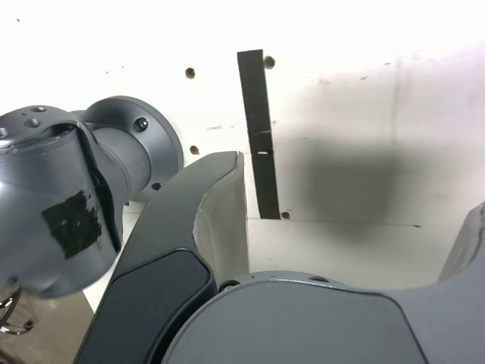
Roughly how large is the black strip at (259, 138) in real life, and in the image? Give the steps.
True span ≈ 14.9 cm
Opposite edges: (249, 51), (270, 219)
Span in the image = √((270 - 249)² + (219 - 51)²) = 169 px
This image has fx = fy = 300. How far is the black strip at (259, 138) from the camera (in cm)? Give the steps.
Depth = focal length × true span / span in the image = 300 × 14.9 / 169 = 26.4 cm
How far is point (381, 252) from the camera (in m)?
0.271
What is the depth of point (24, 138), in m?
0.155
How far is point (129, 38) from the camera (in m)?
0.235
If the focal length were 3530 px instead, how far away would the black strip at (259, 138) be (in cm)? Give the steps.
Depth = focal length × true span / span in the image = 3530 × 14.9 / 169 = 311.2 cm
